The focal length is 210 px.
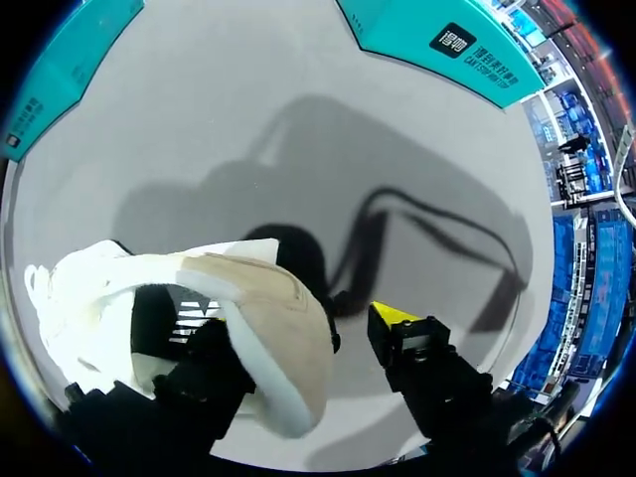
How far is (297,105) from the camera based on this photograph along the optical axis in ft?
0.546

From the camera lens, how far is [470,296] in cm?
20.2

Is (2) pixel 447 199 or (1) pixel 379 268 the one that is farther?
(2) pixel 447 199

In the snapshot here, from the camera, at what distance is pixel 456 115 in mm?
220

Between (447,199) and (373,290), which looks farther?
(447,199)

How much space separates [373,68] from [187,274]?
0.267 meters

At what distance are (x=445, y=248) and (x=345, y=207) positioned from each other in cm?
12.0

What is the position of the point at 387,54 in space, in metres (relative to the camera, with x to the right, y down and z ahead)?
(0.084, -0.228, 0.195)

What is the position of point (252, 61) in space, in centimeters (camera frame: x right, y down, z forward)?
(-7.2, -17.4, 15.8)

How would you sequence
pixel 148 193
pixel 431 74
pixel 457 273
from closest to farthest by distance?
1. pixel 148 193
2. pixel 457 273
3. pixel 431 74

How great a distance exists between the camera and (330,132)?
17.2 cm

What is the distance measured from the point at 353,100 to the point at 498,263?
0.286 meters

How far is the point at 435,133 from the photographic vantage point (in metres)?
0.204

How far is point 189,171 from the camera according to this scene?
0.142 meters

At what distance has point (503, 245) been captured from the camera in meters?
0.227

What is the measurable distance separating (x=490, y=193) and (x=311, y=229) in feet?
0.843

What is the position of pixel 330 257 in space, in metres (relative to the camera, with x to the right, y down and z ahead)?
(0.006, 0.022, 0.165)

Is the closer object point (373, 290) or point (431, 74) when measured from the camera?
point (373, 290)

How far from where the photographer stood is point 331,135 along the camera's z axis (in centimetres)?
17.2

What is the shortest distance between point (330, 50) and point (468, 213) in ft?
0.830

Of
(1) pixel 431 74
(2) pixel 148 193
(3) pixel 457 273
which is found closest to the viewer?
(2) pixel 148 193

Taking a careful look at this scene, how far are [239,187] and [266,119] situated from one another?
0.210ft

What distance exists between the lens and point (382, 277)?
174 millimetres
